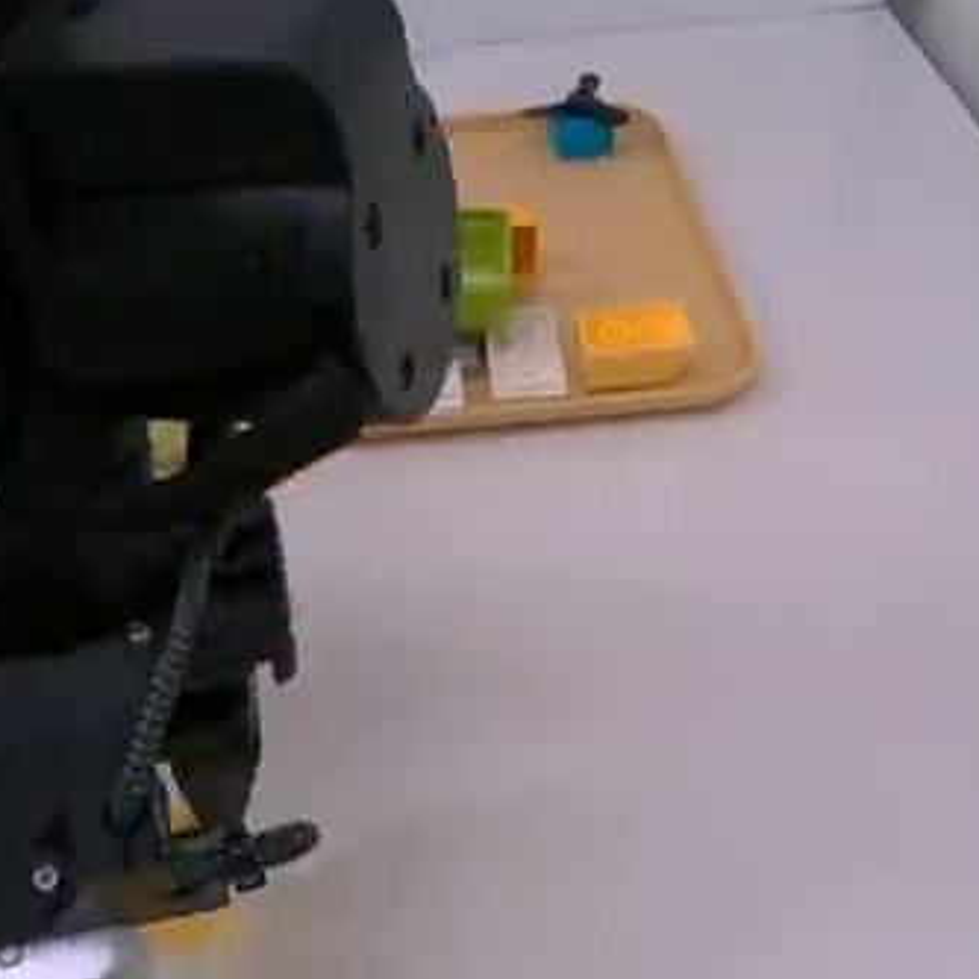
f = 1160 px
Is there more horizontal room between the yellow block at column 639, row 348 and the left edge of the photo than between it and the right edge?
yes
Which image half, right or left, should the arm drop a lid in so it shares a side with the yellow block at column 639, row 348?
right
